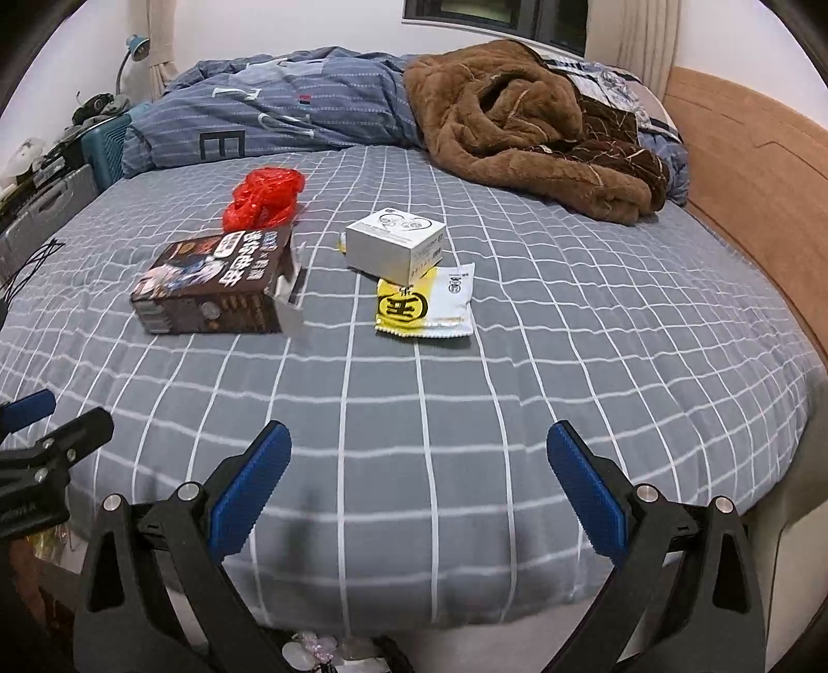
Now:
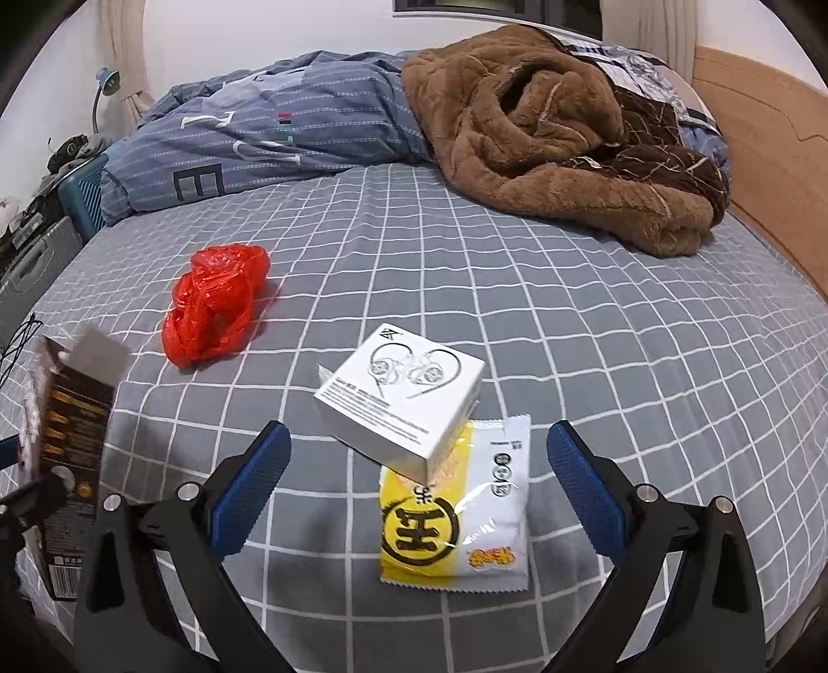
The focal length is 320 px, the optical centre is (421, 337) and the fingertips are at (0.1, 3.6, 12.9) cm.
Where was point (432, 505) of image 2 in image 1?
[411, 296]
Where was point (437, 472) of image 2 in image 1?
[414, 276]
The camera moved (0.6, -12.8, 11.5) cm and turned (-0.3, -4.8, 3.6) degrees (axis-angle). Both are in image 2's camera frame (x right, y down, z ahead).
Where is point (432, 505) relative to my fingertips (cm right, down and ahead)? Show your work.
Same point in image 1: (411, 296)
Lens distortion: too large to triangulate
Estimated depth ≈ 15.6 cm
Right of the camera ≈ 0.6 cm
Down from the camera ≈ 9.1 cm
From the fingertips = (right, down, depth) - fingertips = (0.6, 9.1, 15.6) - (0.1, 3.6, 12.9) = (0.5, 5.5, 2.7) cm
Between the fingers? no
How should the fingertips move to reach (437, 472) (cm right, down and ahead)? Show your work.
Same point in image 1: (414, 276)
Lens distortion: small
Without the rotation = (414, 276) rotated by (0.3, 4.8, -3.6) degrees = (437, 274)
Disparity in y = 274 - 472 = -198 px
Pixels from centre = 274 - 337 = -63 px
Depth = (focal length · move down - pixels from centre · move ahead) / disparity = (320 · (-12.8) - (-63) · 11.5) / (-198) = (-4096 - (-724.5)) / (-198) = -3371.5 / (-198) = 17.0 cm
Right of the camera ≈ 0.9 cm
Down from the camera ≈ 7.7 cm
From the fingertips = (right, down, depth) - fingertips = (0.9, 7.7, 17.0) - (0.1, 3.6, 12.9) = (0.8, 4.1, 4.1) cm
Between the fingers? no
